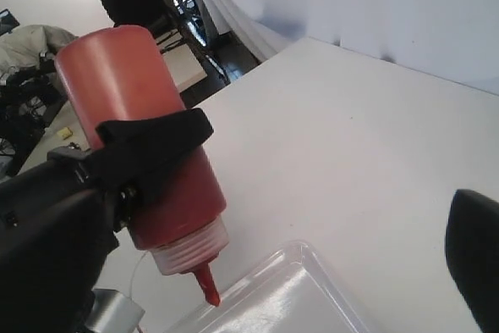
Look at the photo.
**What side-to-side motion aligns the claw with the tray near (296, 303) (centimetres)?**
2.5 centimetres to the right

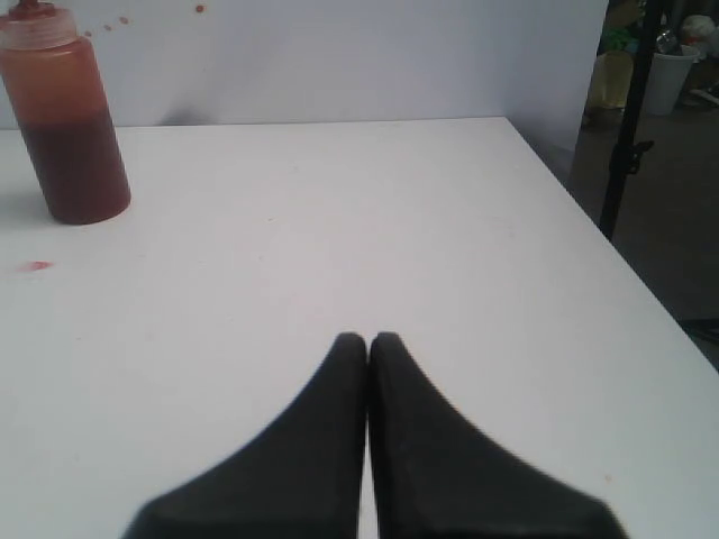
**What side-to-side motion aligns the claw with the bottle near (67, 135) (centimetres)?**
23.6 centimetres to the left

